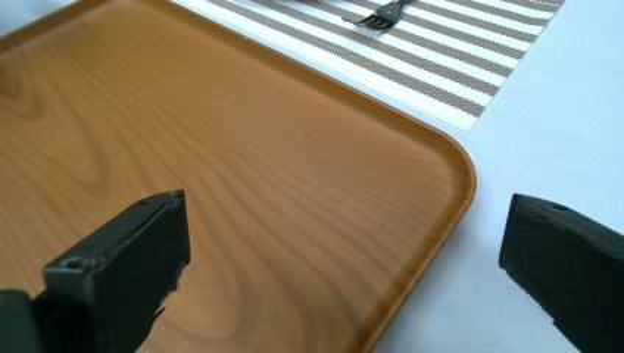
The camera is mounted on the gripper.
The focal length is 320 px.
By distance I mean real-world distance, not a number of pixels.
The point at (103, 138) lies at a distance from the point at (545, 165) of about 0.271 metres.
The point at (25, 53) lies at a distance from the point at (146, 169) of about 0.202 metres.
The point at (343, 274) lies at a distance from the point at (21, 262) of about 0.168 metres.
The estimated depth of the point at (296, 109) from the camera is 0.210 metres.
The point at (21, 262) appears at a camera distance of 0.167 metres.
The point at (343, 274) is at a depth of 0.148 metres.
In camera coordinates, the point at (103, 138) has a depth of 0.212 metres.
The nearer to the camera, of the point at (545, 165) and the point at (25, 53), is the point at (545, 165).
